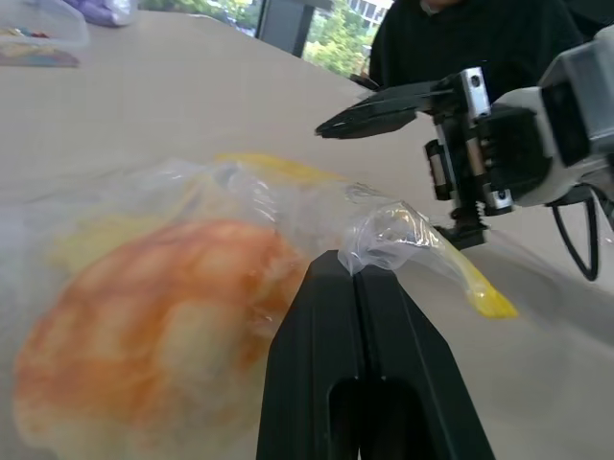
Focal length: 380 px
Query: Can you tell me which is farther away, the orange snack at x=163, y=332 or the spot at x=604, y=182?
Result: The spot at x=604, y=182.
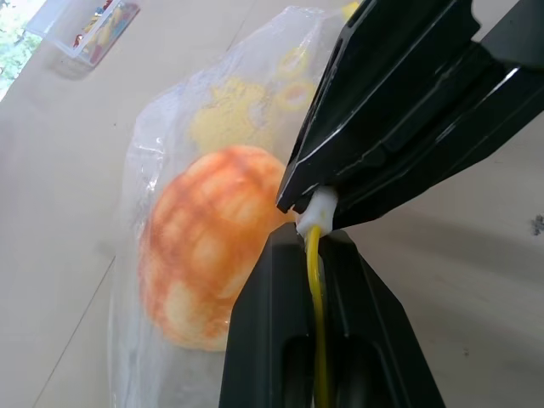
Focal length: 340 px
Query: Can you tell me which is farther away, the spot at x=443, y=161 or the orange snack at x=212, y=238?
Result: The orange snack at x=212, y=238.
